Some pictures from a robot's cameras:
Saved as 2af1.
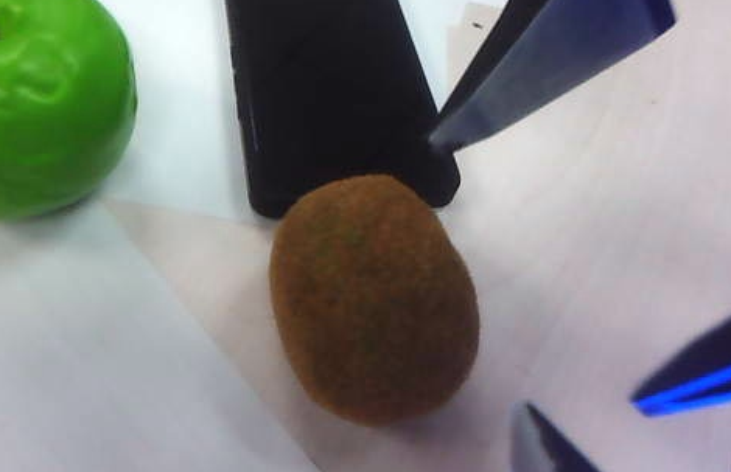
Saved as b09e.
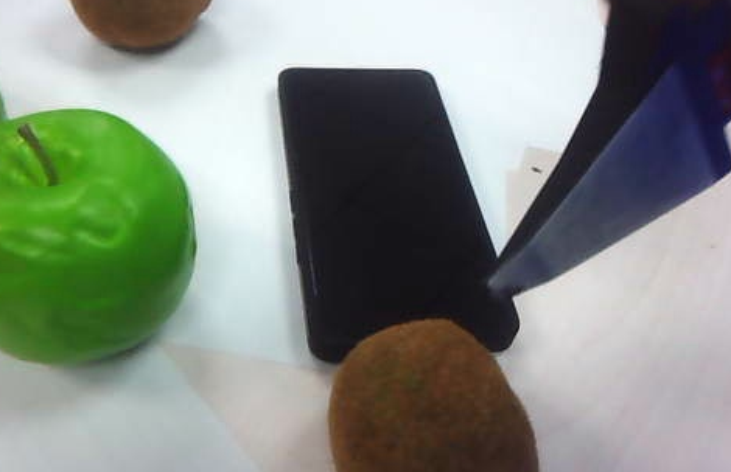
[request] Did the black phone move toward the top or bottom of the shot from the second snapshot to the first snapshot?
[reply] top
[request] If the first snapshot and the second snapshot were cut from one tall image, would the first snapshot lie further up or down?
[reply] down
